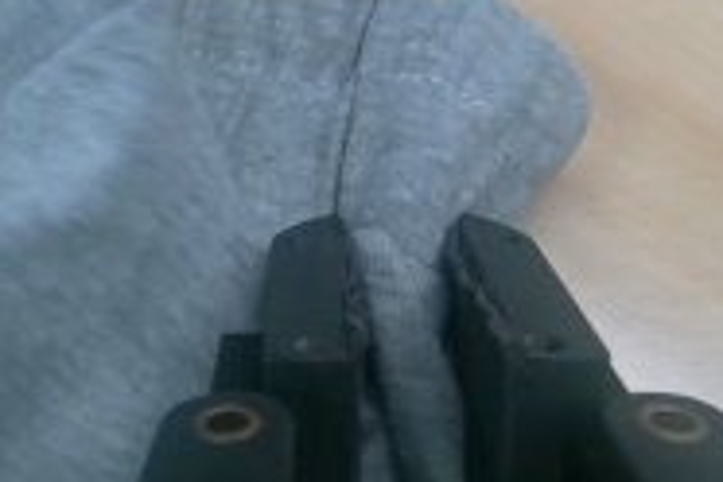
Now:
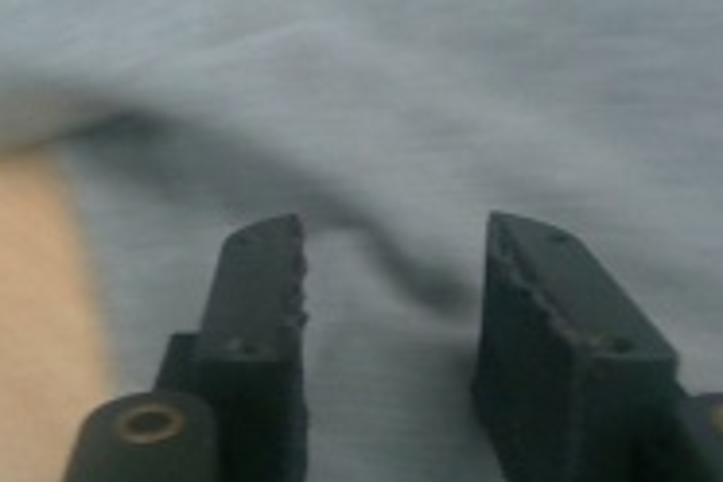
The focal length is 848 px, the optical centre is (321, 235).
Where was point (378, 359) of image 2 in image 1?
moved
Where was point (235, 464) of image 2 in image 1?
on the gripper
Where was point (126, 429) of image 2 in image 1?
on the gripper
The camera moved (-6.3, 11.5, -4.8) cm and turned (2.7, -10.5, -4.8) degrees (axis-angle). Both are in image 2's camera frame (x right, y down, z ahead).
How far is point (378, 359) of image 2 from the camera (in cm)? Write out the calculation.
Same point in image 1: it moved, so can't triangulate
Depth ≈ 13.2 cm
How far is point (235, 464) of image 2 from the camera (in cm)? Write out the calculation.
Same point in image 1: it moves with the camera, so can't triangulate
Depth ≈ 7.7 cm
